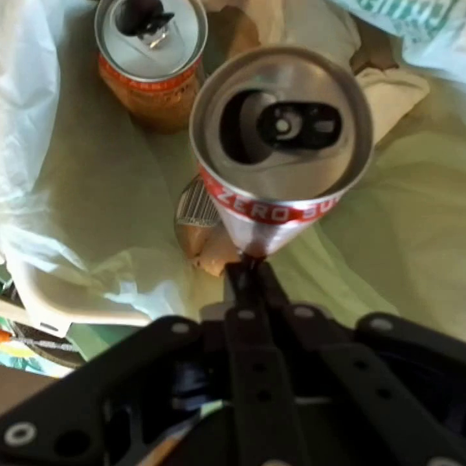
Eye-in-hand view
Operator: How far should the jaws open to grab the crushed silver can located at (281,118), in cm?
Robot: 4.9 cm
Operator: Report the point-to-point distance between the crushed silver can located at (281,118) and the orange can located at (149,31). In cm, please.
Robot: 10.7 cm
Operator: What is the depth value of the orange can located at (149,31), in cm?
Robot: 21.0 cm
